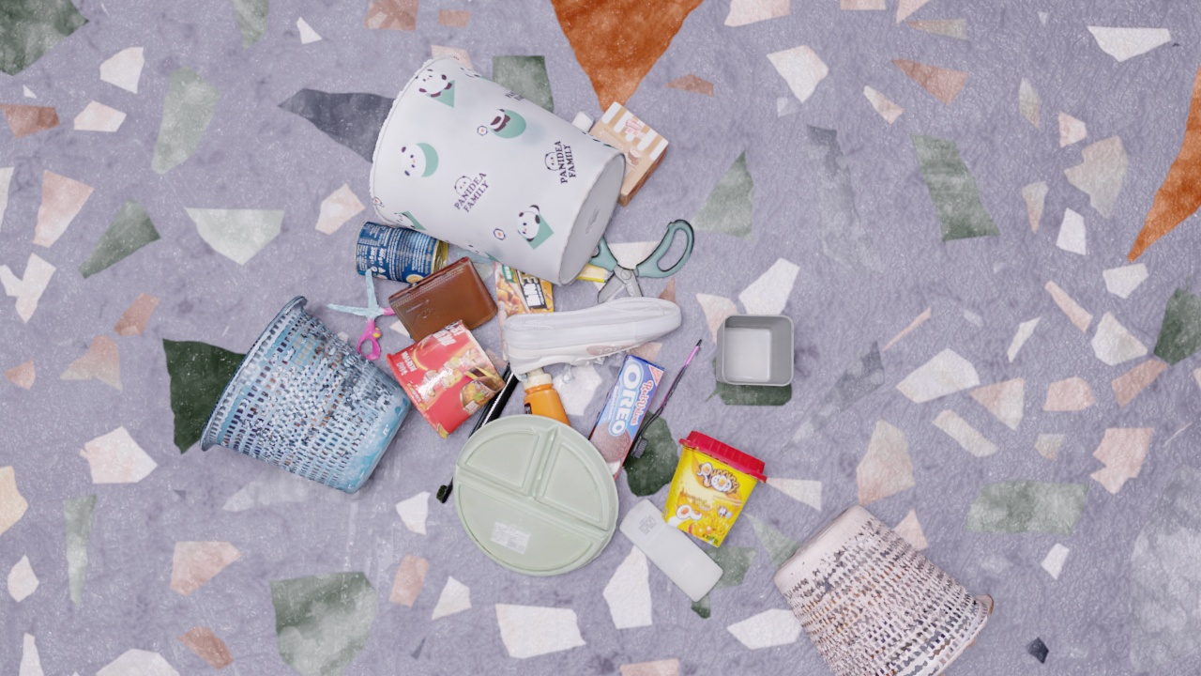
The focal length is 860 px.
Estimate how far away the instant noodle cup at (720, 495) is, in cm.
112.4
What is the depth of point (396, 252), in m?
1.133
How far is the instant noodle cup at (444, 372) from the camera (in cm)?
113.0
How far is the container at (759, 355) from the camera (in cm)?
113.9
